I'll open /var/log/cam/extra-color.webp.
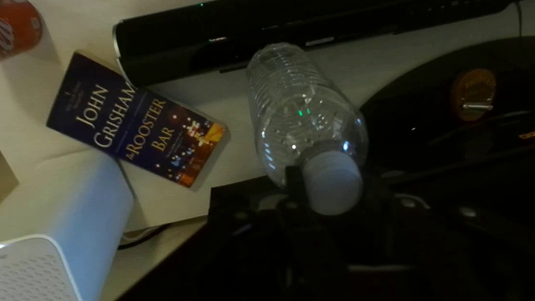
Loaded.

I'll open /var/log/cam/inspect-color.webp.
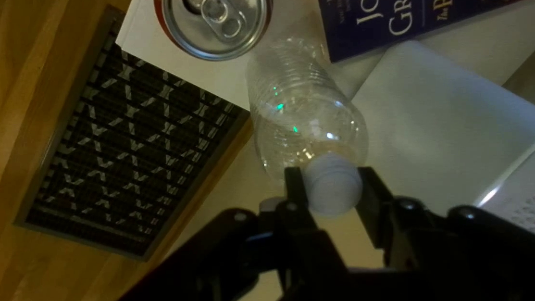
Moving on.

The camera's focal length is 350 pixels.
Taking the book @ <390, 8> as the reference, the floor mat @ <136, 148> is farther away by 0.874 meters.
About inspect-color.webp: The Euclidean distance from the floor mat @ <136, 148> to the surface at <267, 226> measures 1.127 meters.
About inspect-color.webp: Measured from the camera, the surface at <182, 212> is 1.331 meters away.
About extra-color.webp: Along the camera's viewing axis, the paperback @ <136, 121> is 0.438 meters out.
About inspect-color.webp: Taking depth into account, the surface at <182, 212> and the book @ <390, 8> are 1.177 meters apart.
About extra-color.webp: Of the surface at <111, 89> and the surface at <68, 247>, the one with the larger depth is the surface at <111, 89>.
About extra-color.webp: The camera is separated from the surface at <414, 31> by 0.436 meters.
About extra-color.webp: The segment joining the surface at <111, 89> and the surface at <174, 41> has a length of 0.118 meters.
